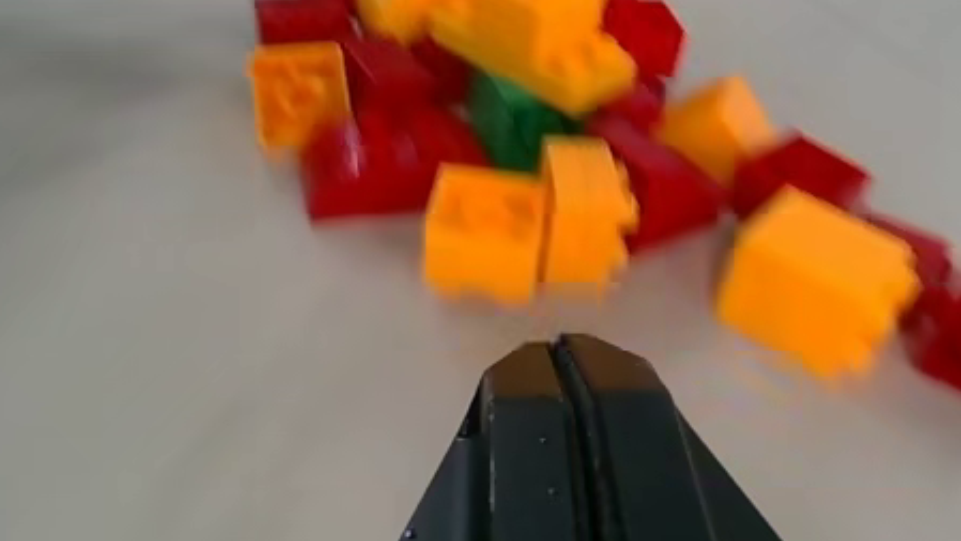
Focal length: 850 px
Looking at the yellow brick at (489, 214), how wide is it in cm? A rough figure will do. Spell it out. three centimetres
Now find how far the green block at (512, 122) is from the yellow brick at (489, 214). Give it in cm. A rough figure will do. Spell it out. four centimetres
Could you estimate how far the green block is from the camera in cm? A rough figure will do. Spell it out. twenty-six centimetres
